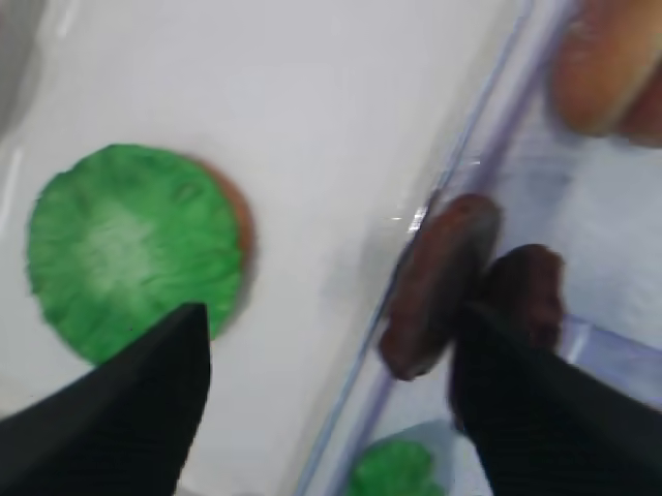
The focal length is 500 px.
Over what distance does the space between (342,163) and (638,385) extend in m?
0.21

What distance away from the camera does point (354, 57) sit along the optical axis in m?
0.28

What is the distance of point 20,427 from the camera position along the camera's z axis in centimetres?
6.8

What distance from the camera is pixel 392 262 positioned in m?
0.29

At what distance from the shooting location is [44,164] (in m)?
0.29

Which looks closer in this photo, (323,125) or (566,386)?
(566,386)

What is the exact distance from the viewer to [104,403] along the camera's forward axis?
0.246 feet

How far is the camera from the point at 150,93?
0.29m

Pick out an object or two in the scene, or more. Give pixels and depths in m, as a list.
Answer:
- meat patties [440, 284]: 0.208 m

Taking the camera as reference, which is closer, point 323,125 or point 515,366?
point 515,366

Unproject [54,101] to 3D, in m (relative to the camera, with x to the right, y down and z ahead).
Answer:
(-0.160, -0.075, 0.292)

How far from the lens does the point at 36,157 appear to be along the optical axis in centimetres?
29.5

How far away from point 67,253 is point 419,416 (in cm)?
22.1

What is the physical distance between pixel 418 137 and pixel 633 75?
0.345 feet

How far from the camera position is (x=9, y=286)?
0.994 ft

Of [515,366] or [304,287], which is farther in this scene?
[304,287]

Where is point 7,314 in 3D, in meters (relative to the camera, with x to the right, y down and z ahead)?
(-0.195, 0.049, 0.305)

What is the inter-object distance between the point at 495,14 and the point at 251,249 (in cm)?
18.5
